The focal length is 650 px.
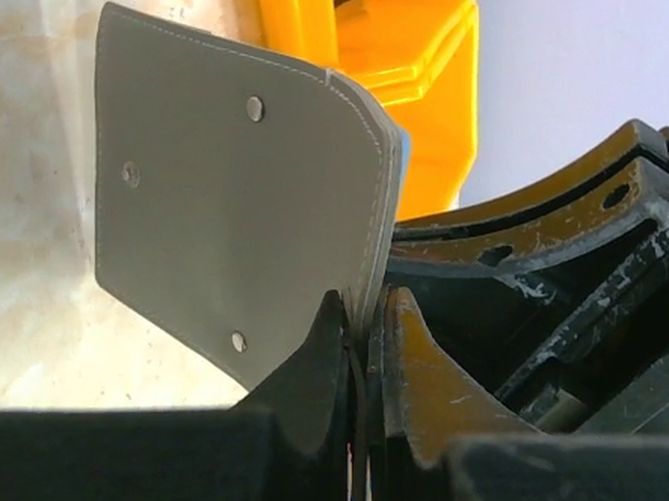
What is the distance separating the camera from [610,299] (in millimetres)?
149

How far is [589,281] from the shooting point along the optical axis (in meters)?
0.153

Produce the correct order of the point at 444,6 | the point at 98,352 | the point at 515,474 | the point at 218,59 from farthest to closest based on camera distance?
1. the point at 444,6
2. the point at 98,352
3. the point at 218,59
4. the point at 515,474

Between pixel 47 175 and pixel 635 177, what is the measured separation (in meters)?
0.189

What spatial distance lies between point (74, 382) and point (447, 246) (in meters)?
0.163

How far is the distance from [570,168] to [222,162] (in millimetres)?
96

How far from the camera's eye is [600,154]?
0.569ft

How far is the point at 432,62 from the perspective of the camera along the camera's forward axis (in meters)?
0.355

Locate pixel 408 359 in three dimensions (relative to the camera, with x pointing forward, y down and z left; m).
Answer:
(0.102, 0.017, -0.012)

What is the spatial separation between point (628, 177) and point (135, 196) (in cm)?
14.5

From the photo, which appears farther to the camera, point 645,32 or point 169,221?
point 645,32

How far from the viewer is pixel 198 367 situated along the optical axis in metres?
0.337

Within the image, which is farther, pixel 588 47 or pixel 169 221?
pixel 588 47

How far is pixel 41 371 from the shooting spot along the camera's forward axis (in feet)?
0.797

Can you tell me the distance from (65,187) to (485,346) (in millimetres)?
159

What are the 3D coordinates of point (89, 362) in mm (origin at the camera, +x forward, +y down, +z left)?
(265, 44, 96)

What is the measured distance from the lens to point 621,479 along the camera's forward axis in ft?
0.106

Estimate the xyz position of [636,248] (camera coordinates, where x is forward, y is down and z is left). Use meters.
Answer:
(0.142, 0.000, -0.068)

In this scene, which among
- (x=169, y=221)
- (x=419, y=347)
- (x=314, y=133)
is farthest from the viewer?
(x=169, y=221)

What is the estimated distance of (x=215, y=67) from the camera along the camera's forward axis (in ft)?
0.561

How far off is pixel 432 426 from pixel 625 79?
0.796 meters

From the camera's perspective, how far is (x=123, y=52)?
0.200 m

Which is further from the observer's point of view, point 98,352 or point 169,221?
point 98,352
